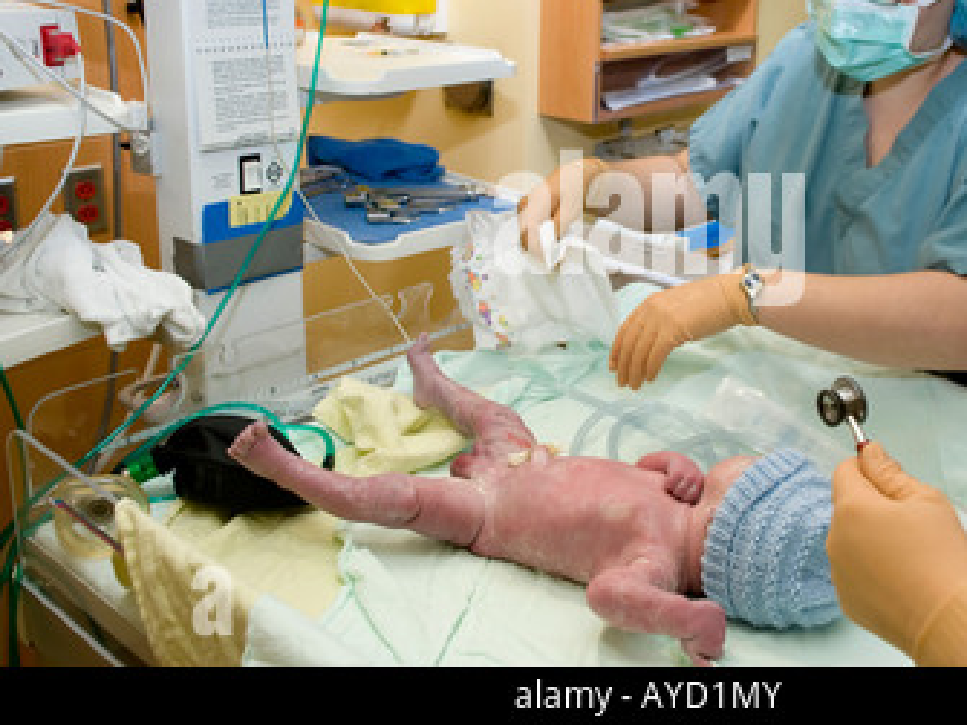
- Estimate the camera's range to the knitted blue baby hat at <772, 547>. I need it in cm. Tell me briefly.
- About 107.1 centimeters from the camera.
- Can you tell me whether the cloth bundle at <529, 287> or the latex glove at <916, 570> is closer to the camera? Tell me briefly.
- The latex glove is nearer.
- Tell me the width of the cloth bundle at <529, 287> in the real world. I need it in cm. Tell me briefly.
- About 17.1 centimeters, judging by the image.
- depth from camera for the person wearing eyeglasses at <884, 142>
I need it in cm. Tell me briefly.
- 132.6 centimeters, roughly.
- Estimate the distance that separates the person wearing eyeglasses at <884, 142> and the latex glove at <916, 570>. I need it in cm. Tell me briefly.
- It's about 53.6 centimeters.
